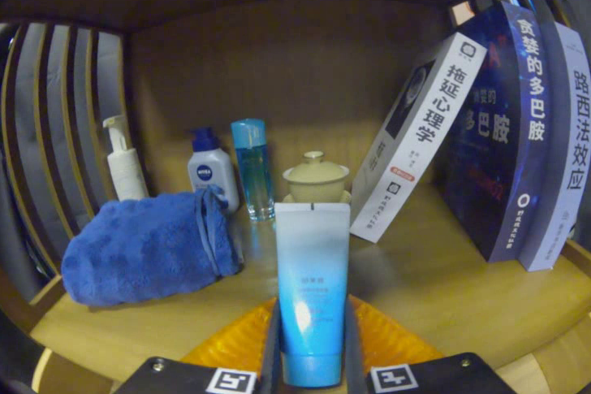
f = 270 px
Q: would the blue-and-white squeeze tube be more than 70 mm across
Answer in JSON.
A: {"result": false}
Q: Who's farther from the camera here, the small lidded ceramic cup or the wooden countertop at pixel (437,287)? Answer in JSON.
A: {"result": "small lidded ceramic cup"}
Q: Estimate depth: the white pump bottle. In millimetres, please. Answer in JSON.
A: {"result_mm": 281}
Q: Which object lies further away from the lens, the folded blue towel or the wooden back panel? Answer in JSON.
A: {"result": "wooden back panel"}
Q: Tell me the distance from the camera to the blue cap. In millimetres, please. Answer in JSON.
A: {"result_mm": 323}
